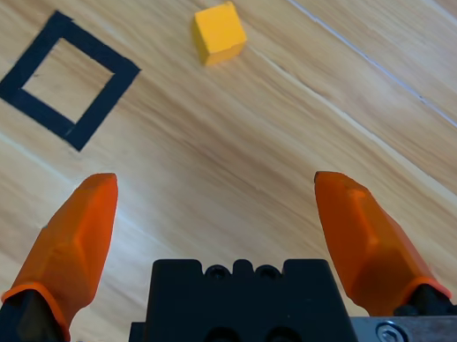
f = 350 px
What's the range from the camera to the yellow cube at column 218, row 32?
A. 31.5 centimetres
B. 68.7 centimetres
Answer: A
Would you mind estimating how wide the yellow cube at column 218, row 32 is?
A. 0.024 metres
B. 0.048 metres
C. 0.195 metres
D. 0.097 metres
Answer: B
